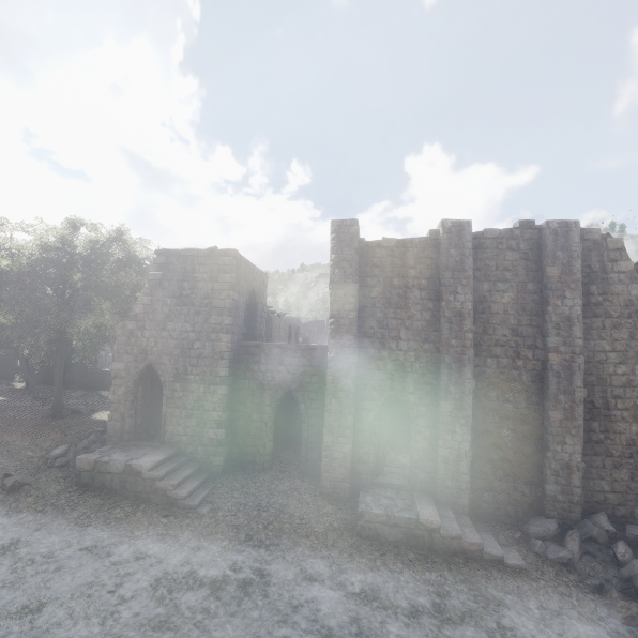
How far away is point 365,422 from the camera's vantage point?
15.5 meters

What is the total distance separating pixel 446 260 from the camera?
49.8 feet

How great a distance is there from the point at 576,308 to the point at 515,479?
24.8ft

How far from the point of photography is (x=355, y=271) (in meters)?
15.8

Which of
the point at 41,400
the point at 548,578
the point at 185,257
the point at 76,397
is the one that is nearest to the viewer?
the point at 548,578

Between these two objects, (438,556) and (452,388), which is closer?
(438,556)

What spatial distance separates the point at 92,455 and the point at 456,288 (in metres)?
17.5

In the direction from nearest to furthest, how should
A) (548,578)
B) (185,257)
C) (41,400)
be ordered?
(548,578) < (185,257) < (41,400)

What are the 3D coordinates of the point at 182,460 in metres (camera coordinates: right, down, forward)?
(-6.25, 6.51, 15.53)

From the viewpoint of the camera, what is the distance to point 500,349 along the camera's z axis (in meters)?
14.9

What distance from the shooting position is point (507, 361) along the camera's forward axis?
1482 cm

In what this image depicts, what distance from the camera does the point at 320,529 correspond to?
13.2 meters

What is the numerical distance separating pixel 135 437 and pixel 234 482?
5652 mm

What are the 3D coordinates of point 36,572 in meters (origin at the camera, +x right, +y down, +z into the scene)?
(-8.66, 7.78, 10.33)

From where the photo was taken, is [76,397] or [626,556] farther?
[76,397]

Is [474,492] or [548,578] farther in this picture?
[474,492]

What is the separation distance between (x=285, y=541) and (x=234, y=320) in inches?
387

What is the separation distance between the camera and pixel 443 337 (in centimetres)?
1494

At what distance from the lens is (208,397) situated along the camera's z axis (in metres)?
16.4

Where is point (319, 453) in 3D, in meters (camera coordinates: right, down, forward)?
(0.02, 6.57, 16.59)

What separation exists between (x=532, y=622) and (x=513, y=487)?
4.97m

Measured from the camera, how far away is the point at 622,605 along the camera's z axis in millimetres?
10467

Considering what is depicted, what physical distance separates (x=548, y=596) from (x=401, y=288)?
12.1 meters
